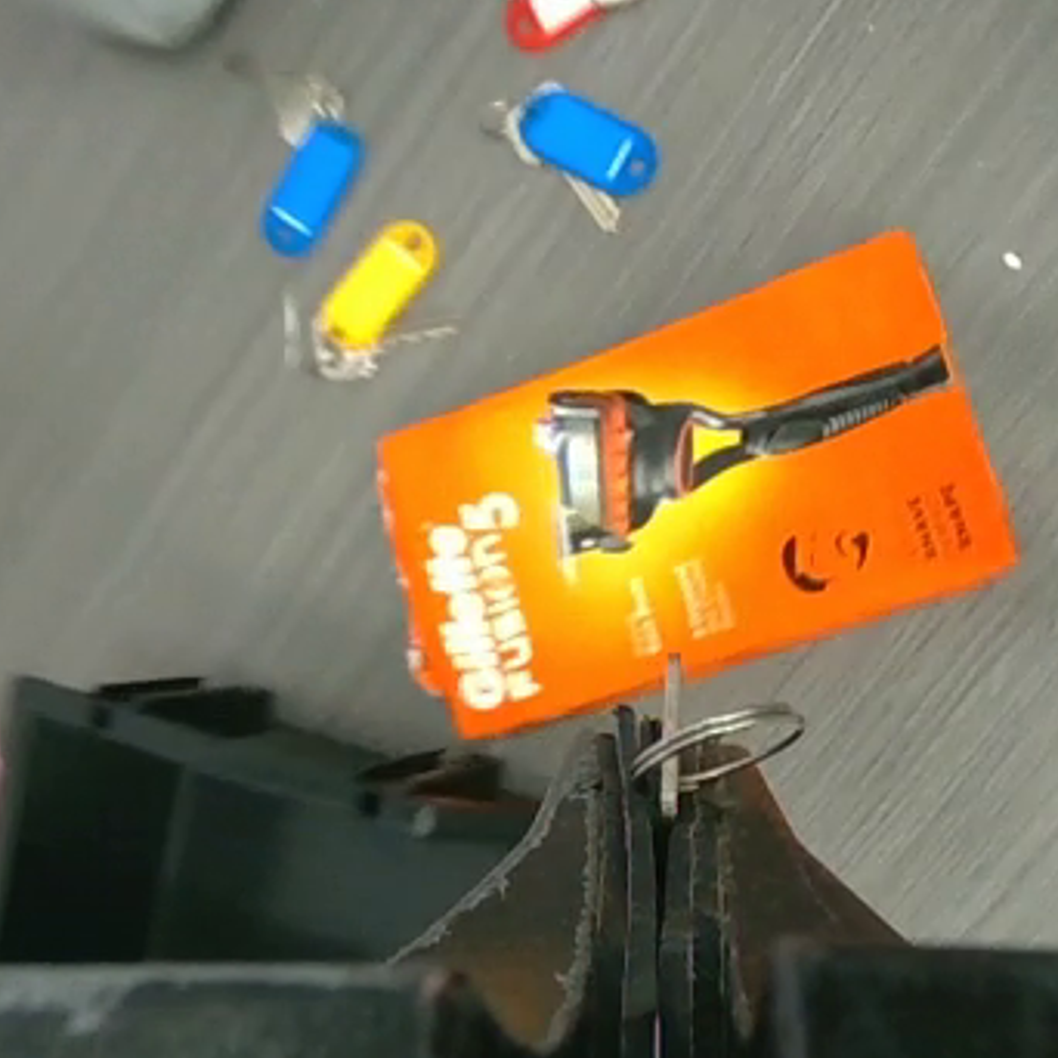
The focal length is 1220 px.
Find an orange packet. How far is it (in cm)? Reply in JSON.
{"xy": [759, 477], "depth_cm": 34.9}
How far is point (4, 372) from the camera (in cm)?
44.6
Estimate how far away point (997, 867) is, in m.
0.353
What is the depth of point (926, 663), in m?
0.358
